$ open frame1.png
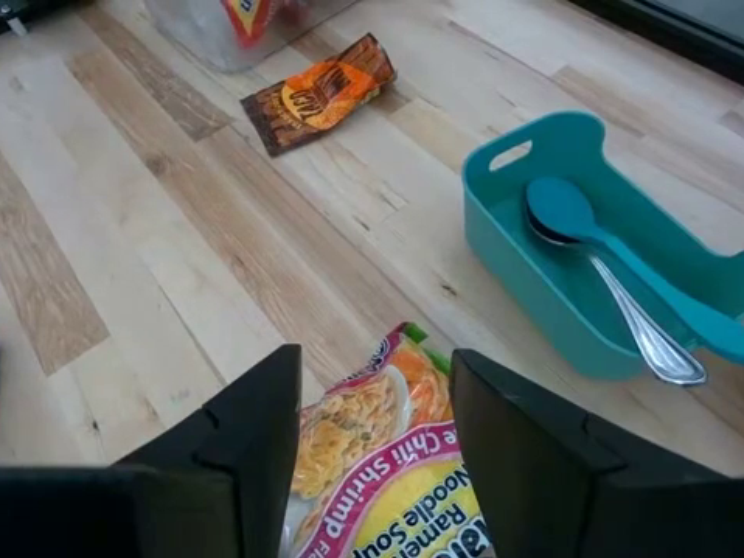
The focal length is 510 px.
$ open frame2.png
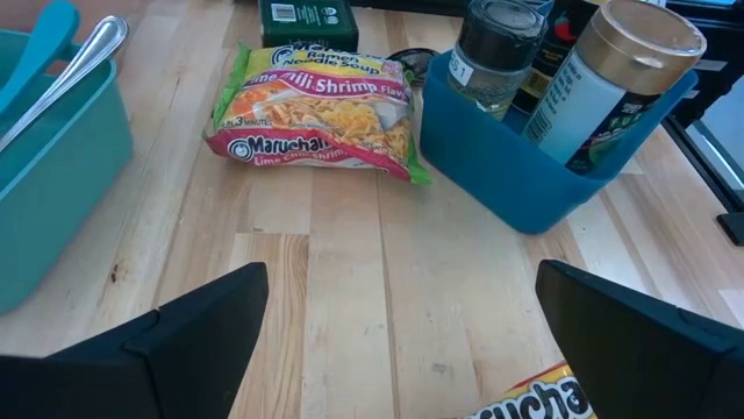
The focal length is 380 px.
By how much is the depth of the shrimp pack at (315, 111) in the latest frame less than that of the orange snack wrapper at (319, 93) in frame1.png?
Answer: 18.1 centimetres.
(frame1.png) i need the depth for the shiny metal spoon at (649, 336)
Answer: Approx. 23.7 centimetres.
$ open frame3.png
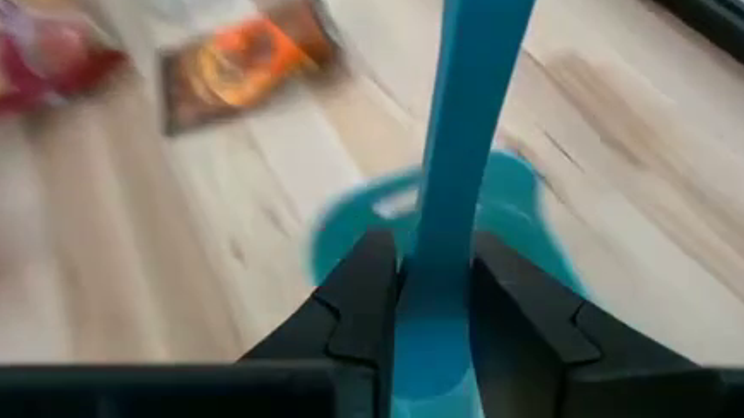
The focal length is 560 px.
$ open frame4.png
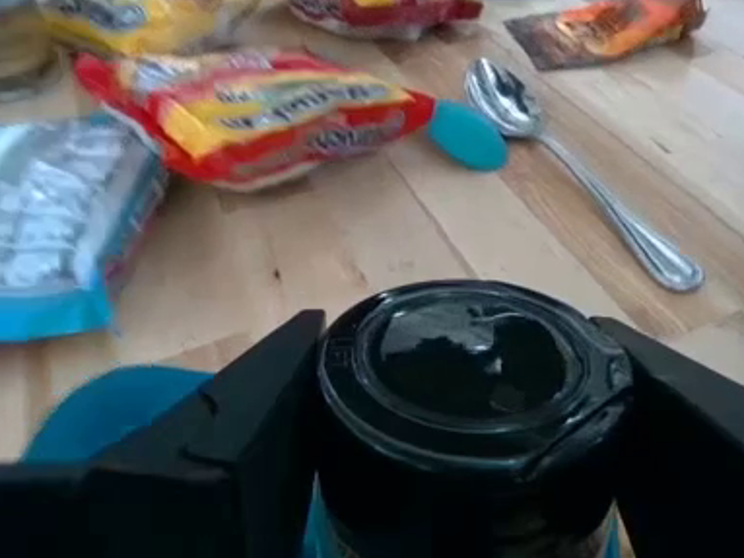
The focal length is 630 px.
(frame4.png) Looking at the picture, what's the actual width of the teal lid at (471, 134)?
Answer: Approx. 4.5 centimetres.
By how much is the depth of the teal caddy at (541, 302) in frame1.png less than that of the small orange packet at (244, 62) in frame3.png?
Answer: 9.0 centimetres.
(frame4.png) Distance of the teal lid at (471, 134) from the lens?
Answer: Approx. 33.2 centimetres.
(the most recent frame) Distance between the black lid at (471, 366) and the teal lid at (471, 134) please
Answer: Approx. 25.7 centimetres.
